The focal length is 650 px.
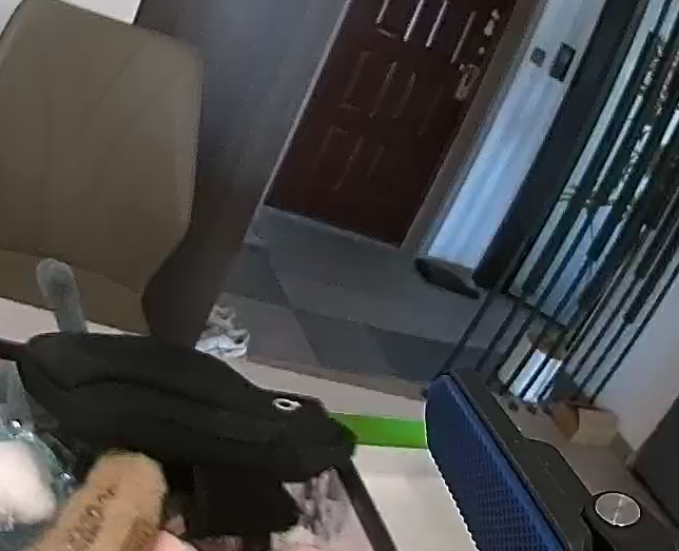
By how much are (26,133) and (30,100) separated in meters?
0.06

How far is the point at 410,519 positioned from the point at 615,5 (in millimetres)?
3311

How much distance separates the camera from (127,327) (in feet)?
3.67

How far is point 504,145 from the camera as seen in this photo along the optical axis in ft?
11.09

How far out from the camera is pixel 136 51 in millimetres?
1115

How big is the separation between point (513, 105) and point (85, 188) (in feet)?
8.77

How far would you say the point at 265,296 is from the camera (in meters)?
2.44

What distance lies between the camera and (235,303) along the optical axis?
2281 millimetres

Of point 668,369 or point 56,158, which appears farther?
point 668,369

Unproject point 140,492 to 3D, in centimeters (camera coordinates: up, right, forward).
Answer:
(-8.9, -7.6, 24.4)

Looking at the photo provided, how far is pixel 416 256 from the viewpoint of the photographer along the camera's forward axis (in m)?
3.56

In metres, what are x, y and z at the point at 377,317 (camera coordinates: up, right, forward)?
(-0.178, 0.164, 2.746)

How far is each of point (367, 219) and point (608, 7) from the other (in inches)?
69.87

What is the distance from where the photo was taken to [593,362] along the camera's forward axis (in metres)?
2.73

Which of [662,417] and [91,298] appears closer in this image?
[91,298]

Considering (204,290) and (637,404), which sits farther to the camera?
(637,404)

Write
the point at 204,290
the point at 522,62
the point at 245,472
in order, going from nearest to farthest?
1. the point at 245,472
2. the point at 204,290
3. the point at 522,62

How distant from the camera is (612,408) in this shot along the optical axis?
2.72m

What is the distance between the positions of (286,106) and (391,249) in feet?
7.56

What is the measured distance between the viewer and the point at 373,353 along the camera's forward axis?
8.049 ft

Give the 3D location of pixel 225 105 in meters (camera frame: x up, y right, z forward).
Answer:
(0.344, -0.228, 1.276)

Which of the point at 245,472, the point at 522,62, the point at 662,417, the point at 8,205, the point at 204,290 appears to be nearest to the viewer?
the point at 245,472

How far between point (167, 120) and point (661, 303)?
90.72 inches
